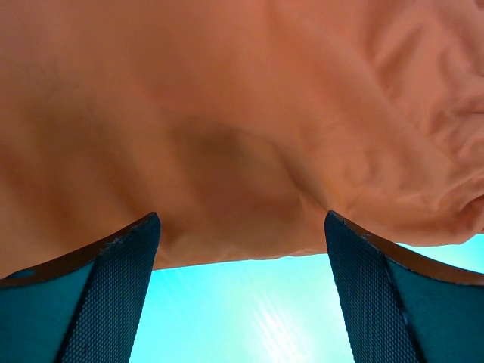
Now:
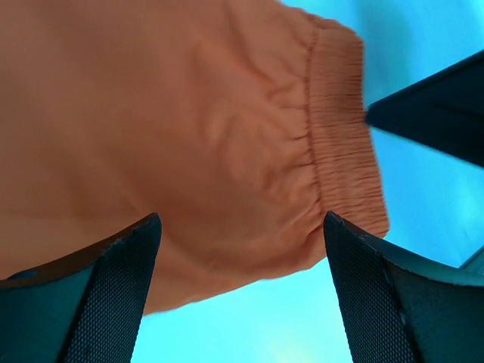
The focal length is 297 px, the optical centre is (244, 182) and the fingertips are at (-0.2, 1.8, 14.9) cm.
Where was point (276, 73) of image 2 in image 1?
out of view
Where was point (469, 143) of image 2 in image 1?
out of view
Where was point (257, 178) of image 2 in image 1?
[424, 118]
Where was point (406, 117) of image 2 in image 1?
out of view
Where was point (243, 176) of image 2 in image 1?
[410, 112]
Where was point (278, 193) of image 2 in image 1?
[445, 144]
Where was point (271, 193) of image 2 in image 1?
[436, 141]
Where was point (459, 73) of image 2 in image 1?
out of view
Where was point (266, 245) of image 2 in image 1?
[418, 204]
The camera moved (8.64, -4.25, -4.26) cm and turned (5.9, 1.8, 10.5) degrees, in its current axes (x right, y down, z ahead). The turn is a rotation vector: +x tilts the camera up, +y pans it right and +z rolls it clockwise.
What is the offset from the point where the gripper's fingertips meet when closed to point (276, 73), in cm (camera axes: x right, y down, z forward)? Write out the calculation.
Match in image 1: out of view, so can't triangulate
Depth ≈ 23.8 cm
Right of the camera = (x - centre x) × depth / focal length = (276 - 244) × 23.8 / 297 = 2.6 cm
Down from the camera = (y - centre y) × depth / focal length = (73 - 182) × 23.8 / 297 = -8.7 cm
Offset = (right, down, depth) - fingertips = (2.6, -8.7, 23.8) - (-0.2, 1.8, 14.9) = (2.8, -10.5, 8.9) cm
Between the fingers? no
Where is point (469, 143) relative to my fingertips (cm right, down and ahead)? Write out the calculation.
Match in image 1: out of view, so can't triangulate
Depth ≈ 16.1 cm
Right of the camera ≈ 12.4 cm
Down from the camera ≈ -2.2 cm
Offset = (right, down, depth) - fingertips = (12.4, -2.2, 16.1) - (-0.2, 1.8, 14.9) = (12.6, -4.0, 1.2) cm
Between the fingers? no
